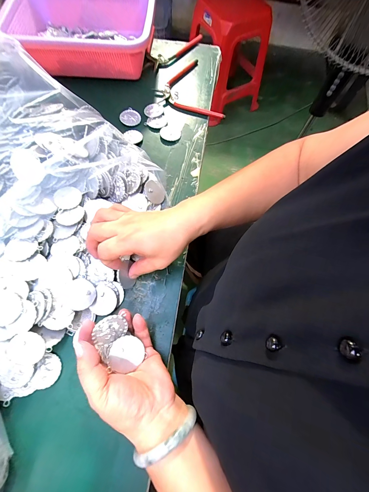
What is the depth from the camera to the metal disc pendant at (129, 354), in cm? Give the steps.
Edges: (126, 335), (126, 374)
Physical span parallel to the image plane ~ 4.3 cm
Span in the image = 374 - 335 = 39 px
Focal length ~ 230 px
Distance = focal length * physical span / span in the image = 230 * 4.3 / 39 = 25.4 cm
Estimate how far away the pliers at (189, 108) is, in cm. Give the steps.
Edges: (192, 61), (221, 119)
Physical span parallel to the image plane ~ 13.0 cm
Span in the image = sqrt((221 - 192)**2 + (119 - 61)**2) = 65 px
Distance = focal length * physical span / span in the image = 230 * 13.0 / 65 = 46.0 cm
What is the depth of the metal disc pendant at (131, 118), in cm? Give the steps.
Edges: (119, 117), (141, 117)
Physical span parallel to the image plane ~ 4.2 cm
Span in the image = 141 - 119 = 22 px
Distance = focal length * physical span / span in the image = 230 * 4.2 / 22 = 43.9 cm
